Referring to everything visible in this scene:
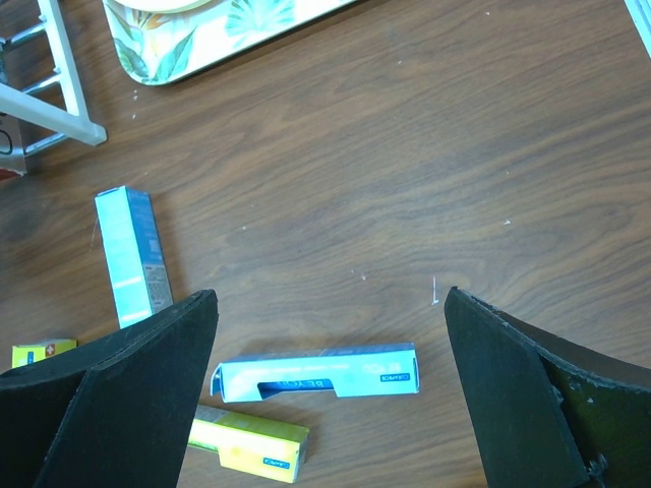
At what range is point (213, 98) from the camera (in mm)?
386

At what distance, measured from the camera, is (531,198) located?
1.081 ft

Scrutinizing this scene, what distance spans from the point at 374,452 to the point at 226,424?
12.8cm

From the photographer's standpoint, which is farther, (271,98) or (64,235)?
(64,235)

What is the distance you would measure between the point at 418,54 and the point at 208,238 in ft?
0.835

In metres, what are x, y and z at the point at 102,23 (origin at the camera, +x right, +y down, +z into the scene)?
(-0.242, -0.237, 0.414)

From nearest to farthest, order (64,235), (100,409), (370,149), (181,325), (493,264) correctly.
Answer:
(100,409)
(181,325)
(493,264)
(370,149)
(64,235)

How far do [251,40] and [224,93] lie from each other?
0.181 feet

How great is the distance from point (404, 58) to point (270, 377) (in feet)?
0.979

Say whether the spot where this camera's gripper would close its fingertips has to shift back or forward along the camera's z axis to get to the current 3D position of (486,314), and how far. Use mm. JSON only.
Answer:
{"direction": "back", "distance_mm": 36}

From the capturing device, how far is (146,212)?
14.87 inches

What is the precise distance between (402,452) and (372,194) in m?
0.222

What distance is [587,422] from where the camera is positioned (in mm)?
67

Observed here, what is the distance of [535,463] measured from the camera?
0.277 ft

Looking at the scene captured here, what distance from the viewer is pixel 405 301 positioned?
0.342 metres

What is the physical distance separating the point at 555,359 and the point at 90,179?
0.448 m

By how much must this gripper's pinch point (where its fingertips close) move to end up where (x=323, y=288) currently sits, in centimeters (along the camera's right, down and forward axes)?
(-0.7, 1.6, 20.6)

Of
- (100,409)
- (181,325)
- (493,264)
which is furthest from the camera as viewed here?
(493,264)

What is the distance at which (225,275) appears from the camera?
37.2 cm

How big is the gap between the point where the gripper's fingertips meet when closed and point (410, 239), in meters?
0.208

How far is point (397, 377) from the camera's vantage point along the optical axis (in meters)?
0.304

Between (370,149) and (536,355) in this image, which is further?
(370,149)

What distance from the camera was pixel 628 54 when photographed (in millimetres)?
323

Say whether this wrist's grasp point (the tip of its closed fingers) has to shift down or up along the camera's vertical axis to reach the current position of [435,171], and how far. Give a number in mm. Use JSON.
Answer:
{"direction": "up", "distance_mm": 86}

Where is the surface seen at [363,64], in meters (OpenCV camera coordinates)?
(0.027, -0.169, 0.361)

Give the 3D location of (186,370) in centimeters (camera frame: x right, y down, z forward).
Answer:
(-4.4, 3.6, 12.0)

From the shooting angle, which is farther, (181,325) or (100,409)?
(181,325)
